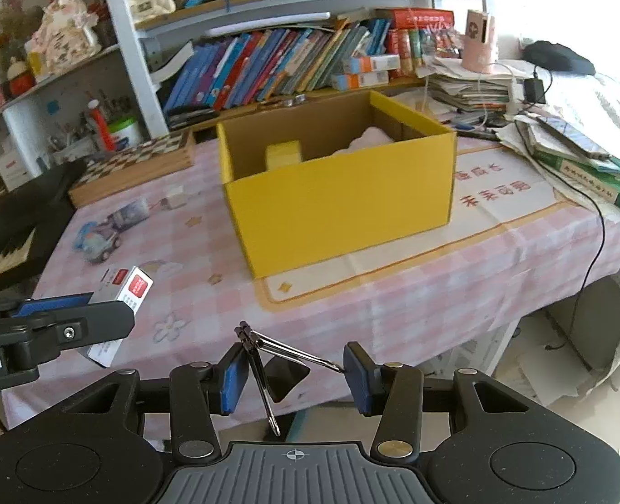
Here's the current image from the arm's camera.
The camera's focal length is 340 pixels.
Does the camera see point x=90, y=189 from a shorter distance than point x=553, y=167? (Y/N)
N
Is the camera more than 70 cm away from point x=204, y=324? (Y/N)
N
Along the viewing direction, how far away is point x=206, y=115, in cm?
75.3 cm
